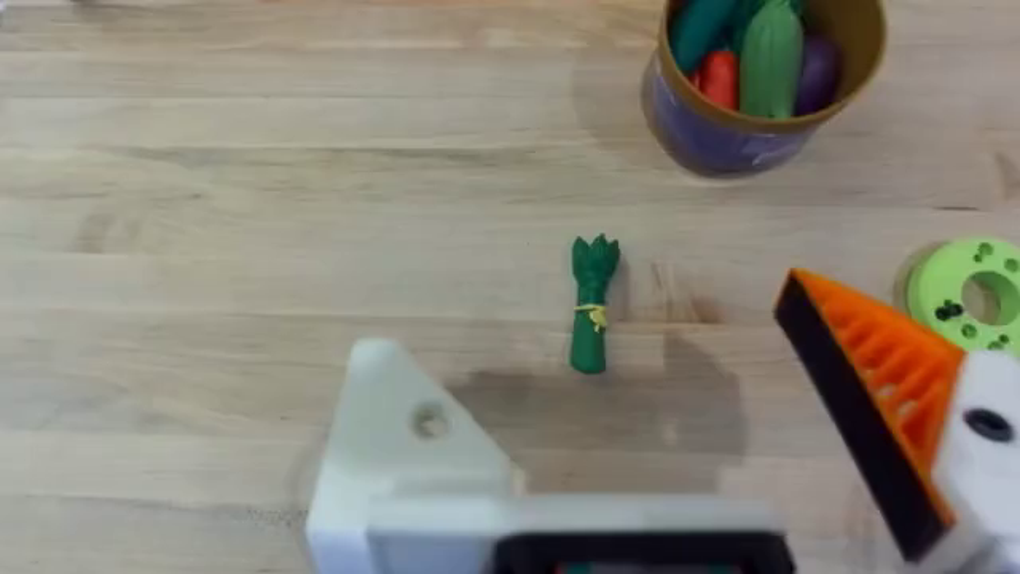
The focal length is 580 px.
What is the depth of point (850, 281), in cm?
43.2
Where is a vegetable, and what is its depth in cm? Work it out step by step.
Position in the image: (773, 39)
Edge pixels: (741, 55), (801, 61)
Apparent size = √((801 − 741)² + (61 − 55)²) = 60 px
Physical size ≈ 3.8 cm
Distance = focal length × physical size / apparent size = 580 × 3.8 / 60 = 36.7 cm
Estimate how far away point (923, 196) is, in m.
0.447
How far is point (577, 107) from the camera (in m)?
0.487
